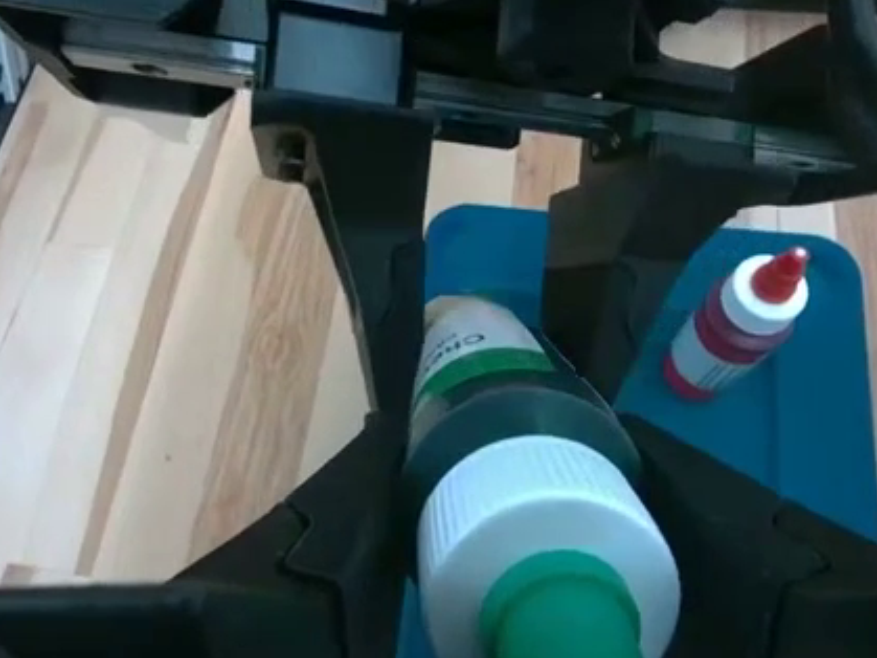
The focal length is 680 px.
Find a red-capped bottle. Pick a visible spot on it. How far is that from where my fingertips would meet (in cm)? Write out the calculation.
Where the fingertips would meet: at (510, 438), depth ≈ 10.9 cm
Red-capped bottle: at (741, 325), depth ≈ 25.1 cm
Ahead = object depth − fingertip depth = 25.1 − 10.9 = 14.2 cm
Right of the fingertips ≈ 10.0 cm
Down from the fingertips ≈ -1.7 cm
Distance = √(ahead² + right² + down²) = √(14.2² + 10.0² + (-1.7)²) = 17.5 cm
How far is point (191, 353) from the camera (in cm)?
36.0
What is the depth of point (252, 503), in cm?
32.9
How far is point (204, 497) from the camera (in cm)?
33.1
